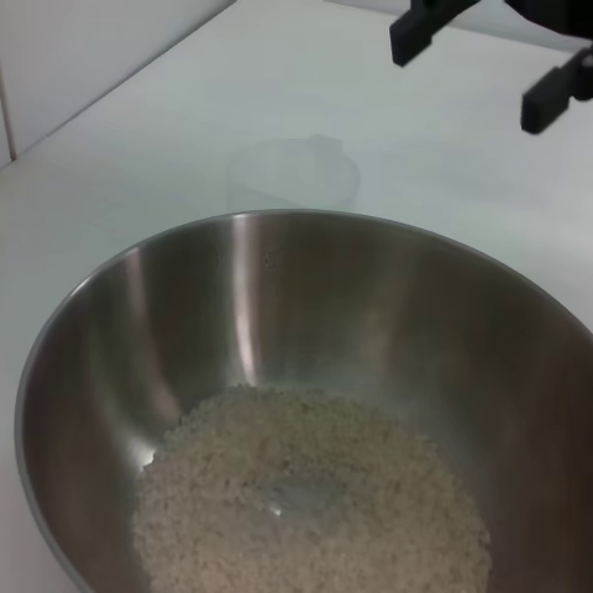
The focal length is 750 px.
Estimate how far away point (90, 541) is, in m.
0.296
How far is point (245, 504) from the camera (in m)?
0.331
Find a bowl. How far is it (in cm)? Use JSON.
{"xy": [382, 311], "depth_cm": 36.4}
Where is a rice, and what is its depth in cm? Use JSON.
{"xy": [400, 528], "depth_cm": 32.2}
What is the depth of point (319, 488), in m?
0.337
